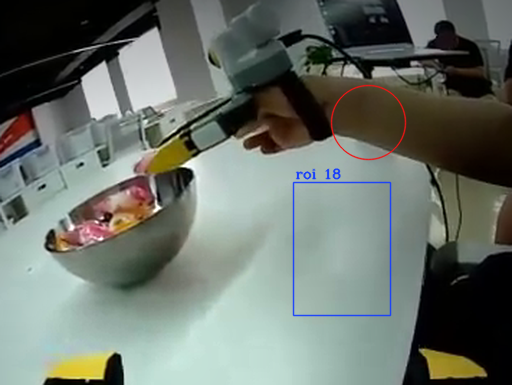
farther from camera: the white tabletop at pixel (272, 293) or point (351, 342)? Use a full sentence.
Between the white tabletop at pixel (272, 293) and point (351, 342), the one lying at greater depth is the white tabletop at pixel (272, 293).

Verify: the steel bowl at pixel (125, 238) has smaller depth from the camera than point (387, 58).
yes

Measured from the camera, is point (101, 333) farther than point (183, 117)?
no

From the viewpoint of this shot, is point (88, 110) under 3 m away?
no

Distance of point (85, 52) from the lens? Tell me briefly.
Point (85, 52) has a depth from the camera of 5.004 m.

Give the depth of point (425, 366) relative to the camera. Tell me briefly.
Point (425, 366) has a depth from the camera of 0.079 m.

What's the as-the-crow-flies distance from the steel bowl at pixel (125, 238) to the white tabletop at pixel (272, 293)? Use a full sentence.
In the real scene, the steel bowl at pixel (125, 238) and the white tabletop at pixel (272, 293) are separated by 0.139 m, point to point.

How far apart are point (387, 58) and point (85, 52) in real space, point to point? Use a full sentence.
Measured in 3D, the distance from point (387, 58) to point (85, 52) is 6.317 m.

